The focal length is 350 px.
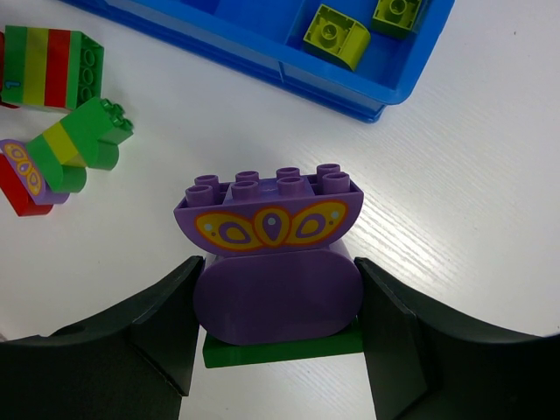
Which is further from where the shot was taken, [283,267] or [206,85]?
[206,85]

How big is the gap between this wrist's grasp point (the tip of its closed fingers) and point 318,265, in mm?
31

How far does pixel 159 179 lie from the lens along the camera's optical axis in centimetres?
31.3

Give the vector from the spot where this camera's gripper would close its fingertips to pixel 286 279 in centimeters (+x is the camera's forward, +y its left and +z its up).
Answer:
(-2.7, -0.3, -0.1)

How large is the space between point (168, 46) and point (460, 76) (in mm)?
256

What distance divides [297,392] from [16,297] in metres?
0.286

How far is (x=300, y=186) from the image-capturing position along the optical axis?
12.0cm

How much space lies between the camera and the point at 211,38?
0.260 meters

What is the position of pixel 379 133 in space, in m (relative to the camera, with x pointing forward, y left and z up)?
(0.297, -0.080, 0.070)

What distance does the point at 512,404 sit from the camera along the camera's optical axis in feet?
0.166

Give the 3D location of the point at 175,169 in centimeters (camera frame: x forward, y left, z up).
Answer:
(31.2, 10.1, 4.1)

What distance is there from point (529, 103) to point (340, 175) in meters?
0.258

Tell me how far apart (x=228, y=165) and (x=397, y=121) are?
15.2 cm

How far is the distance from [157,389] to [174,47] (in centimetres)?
30.0

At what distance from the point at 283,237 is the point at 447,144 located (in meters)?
0.234

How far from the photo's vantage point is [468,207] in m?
0.295

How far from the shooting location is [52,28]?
0.282 metres

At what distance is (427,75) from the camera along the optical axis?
0.956 feet

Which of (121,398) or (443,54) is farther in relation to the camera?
(443,54)

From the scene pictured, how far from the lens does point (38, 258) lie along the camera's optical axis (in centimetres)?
32.7

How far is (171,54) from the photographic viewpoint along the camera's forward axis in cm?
30.6

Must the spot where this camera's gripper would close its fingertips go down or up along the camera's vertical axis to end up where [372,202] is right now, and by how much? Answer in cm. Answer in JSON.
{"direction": "up", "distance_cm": 3.2}

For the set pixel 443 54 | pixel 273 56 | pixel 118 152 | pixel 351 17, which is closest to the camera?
pixel 273 56

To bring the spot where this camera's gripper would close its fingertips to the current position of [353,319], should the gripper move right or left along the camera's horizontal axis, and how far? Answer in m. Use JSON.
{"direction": "right", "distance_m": 0.030}

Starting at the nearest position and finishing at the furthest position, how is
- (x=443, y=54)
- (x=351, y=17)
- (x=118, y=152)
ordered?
(x=351, y=17), (x=443, y=54), (x=118, y=152)

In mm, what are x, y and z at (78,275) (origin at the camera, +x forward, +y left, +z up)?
(325, 198, -58)

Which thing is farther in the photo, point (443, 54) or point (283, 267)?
point (443, 54)
